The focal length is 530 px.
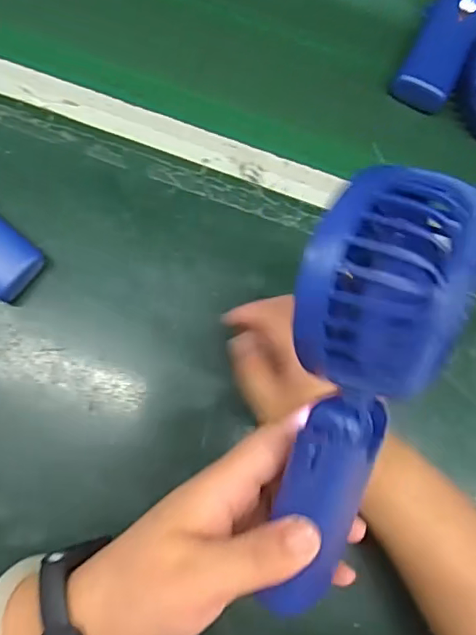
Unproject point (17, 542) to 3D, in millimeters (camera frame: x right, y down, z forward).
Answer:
(-151, 154, 340)

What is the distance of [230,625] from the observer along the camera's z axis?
1.149ft

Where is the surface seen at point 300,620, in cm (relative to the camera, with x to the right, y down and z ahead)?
(4.1, 20.7, 35.8)

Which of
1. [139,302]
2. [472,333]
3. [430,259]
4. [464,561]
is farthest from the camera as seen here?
[472,333]

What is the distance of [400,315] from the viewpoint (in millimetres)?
188

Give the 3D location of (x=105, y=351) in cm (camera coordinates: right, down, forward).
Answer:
(-9.7, 2.5, 37.4)

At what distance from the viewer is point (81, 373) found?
0.367 metres

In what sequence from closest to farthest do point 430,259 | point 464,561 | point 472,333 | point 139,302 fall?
1. point 430,259
2. point 464,561
3. point 139,302
4. point 472,333

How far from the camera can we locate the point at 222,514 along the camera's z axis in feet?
0.709

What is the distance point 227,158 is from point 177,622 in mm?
328

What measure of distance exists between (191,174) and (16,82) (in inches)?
6.15

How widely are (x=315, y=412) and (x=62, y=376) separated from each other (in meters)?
0.216

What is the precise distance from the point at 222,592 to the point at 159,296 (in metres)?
0.229

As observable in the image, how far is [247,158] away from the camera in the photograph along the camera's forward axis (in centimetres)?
42.1

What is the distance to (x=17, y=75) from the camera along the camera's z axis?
0.407m

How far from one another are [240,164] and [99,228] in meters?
0.122

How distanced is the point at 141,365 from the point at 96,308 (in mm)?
53

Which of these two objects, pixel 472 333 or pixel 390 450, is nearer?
pixel 390 450

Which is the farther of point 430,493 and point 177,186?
point 177,186

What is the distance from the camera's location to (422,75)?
0.443 m

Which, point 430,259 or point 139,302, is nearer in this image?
point 430,259

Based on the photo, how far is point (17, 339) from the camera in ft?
1.200

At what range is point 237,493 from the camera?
0.723 feet
